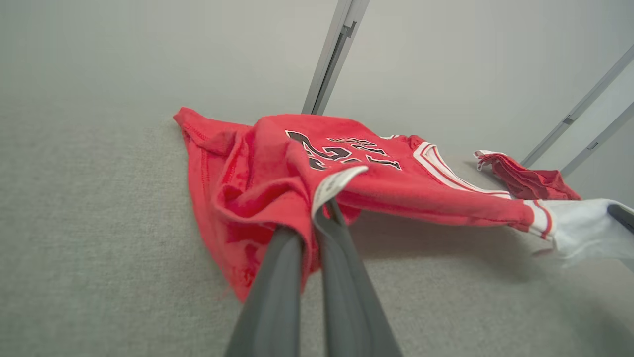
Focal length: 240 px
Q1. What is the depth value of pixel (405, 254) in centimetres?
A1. around 22.2 centimetres

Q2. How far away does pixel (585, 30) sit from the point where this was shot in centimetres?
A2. around 73.0 centimetres

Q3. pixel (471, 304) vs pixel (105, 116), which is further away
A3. pixel (105, 116)

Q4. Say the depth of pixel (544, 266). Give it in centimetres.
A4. around 28.5 centimetres

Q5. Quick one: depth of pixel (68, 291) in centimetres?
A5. around 12.3 centimetres

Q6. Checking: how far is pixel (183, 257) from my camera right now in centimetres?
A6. around 15.9 centimetres

